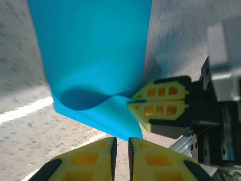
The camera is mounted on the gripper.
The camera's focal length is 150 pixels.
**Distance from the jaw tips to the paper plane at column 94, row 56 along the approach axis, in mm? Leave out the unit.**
60

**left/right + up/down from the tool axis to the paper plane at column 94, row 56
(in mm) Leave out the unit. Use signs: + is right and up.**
[-25, 41]

